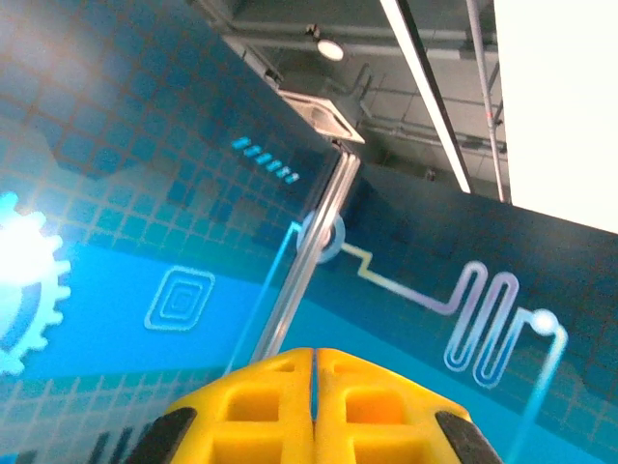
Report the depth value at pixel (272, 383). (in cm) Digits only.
7.2
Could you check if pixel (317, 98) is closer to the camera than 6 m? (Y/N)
Y
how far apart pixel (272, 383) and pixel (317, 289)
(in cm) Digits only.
77.9
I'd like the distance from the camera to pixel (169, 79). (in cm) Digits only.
49.6
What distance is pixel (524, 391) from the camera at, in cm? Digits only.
61.2
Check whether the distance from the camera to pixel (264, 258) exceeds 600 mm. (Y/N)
Y
